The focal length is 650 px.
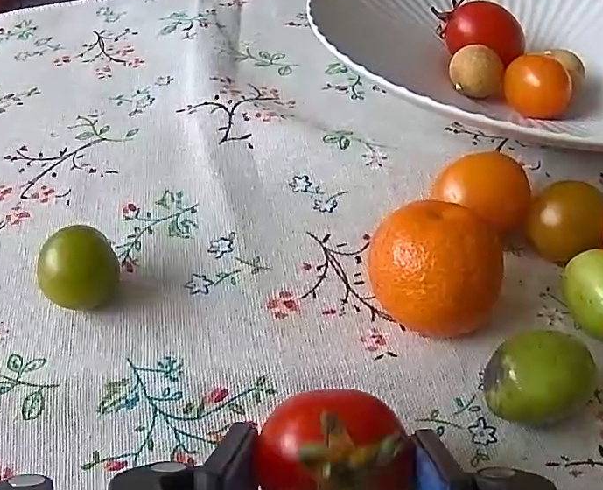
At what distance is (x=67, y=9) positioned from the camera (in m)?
0.388

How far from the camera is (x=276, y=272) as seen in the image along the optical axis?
222 millimetres

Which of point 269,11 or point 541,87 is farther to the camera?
point 269,11

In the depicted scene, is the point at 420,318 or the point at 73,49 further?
the point at 73,49

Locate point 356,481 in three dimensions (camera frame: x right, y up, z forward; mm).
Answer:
(12, -50, 132)

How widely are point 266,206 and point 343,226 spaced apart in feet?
0.100

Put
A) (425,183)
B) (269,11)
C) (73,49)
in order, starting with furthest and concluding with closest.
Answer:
1. (269,11)
2. (73,49)
3. (425,183)

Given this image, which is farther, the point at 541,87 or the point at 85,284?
the point at 541,87

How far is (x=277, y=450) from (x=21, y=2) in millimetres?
1318

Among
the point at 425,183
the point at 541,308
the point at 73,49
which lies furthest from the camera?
the point at 73,49

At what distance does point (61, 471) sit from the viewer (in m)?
0.165

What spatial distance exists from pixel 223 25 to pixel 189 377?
0.238 meters

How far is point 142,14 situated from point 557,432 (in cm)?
32.8

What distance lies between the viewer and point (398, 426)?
14.4 centimetres

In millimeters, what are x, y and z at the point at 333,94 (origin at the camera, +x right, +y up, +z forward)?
(15, 72, 307)

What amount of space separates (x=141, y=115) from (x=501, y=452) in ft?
0.702

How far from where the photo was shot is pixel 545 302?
216 mm

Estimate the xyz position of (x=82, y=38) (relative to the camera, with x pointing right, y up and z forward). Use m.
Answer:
(-0.129, 0.123, 0.357)

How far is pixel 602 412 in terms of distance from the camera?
7.18 inches

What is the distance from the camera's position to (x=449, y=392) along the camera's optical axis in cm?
18.8

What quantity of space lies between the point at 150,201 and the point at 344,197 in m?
0.075

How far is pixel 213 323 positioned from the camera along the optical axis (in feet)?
0.675

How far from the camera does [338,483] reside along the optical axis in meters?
0.132
